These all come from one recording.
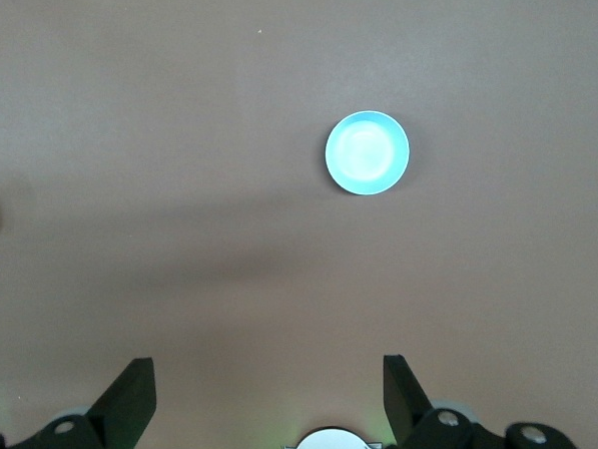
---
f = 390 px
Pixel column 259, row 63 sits 57.1 centimeters from the camera.
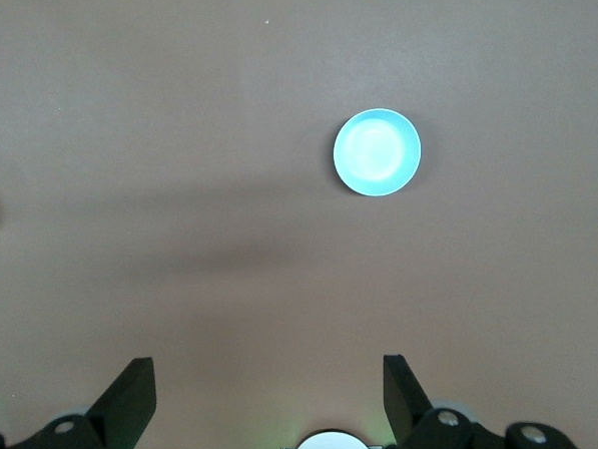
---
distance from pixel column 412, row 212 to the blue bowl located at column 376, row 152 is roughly 10.9 centimeters
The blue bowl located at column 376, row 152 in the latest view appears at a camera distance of 56.9 centimeters.
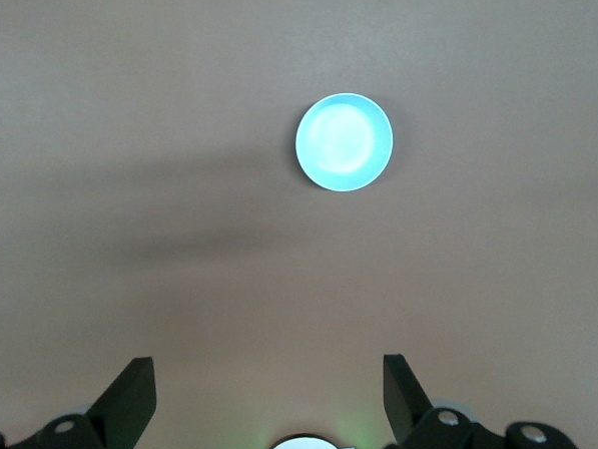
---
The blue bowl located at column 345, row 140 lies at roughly 51.0 centimeters from the camera.
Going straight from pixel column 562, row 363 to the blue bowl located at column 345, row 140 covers 52.0 centimeters.
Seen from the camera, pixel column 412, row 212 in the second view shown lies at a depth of 59.5 centimeters.
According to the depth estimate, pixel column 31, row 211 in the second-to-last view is 62.3 centimeters from the camera.
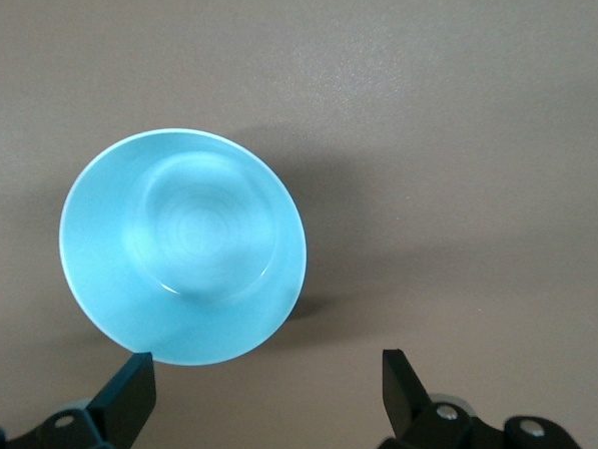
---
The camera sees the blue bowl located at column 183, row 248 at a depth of 23.3 centimeters.
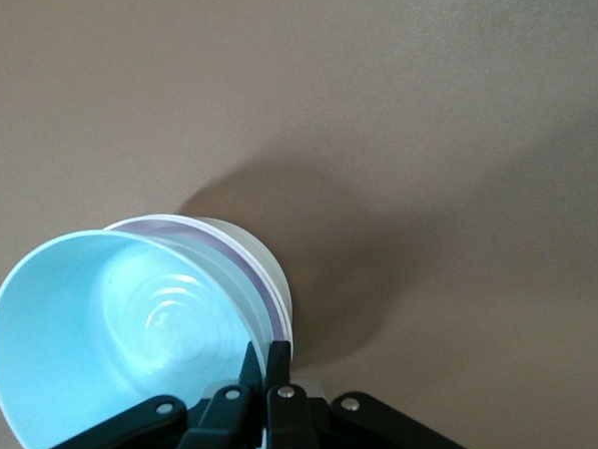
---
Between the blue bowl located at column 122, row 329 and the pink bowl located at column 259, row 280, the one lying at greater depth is the blue bowl.
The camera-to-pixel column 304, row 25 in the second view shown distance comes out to 53.1 centimeters.
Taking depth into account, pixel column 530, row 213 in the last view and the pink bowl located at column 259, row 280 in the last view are 13.1 centimeters apart.
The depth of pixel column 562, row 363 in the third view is 63.8 centimeters.
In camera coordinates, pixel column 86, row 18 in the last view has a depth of 20.6 centimeters.
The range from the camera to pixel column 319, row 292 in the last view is 21.3 centimeters.
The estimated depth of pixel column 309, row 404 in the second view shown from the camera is 69.6 centimeters.
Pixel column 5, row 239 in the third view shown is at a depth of 54.4 centimeters.
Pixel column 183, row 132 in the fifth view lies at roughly 20.9 centimeters from the camera.
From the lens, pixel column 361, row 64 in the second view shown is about 54.2 centimeters away.
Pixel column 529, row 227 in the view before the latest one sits 23.0 centimeters from the camera.
